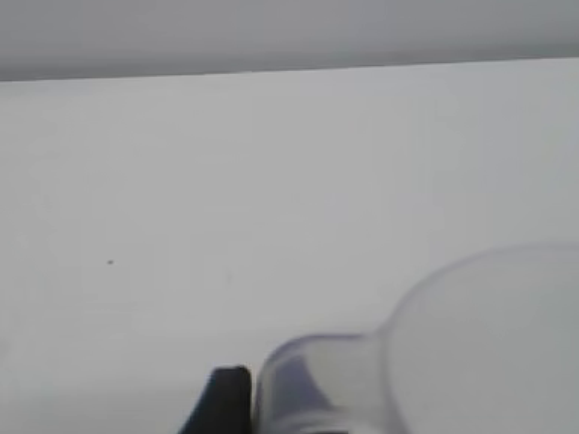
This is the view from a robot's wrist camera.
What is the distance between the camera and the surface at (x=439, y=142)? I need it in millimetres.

The depth is 293 mm.

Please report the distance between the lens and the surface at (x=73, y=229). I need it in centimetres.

Its depth is about 24.0 cm.

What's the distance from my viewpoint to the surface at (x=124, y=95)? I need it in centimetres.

The surface at (x=124, y=95) sits about 30.7 cm away.

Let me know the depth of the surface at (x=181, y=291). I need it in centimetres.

22.2 cm from the camera.

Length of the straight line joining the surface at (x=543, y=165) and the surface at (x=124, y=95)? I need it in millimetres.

Roughly 160 mm.

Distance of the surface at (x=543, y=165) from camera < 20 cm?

No.

